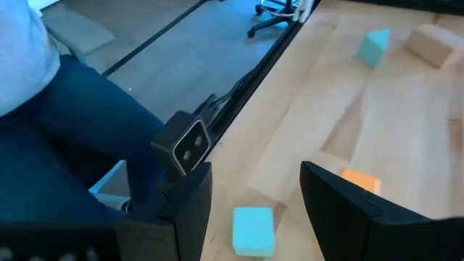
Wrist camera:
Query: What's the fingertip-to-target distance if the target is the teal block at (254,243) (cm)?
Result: 8.3
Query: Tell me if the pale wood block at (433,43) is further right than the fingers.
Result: yep
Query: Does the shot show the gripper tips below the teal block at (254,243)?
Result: nope
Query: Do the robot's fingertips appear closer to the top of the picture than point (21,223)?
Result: yep
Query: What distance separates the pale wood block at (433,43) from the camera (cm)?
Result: 30.2
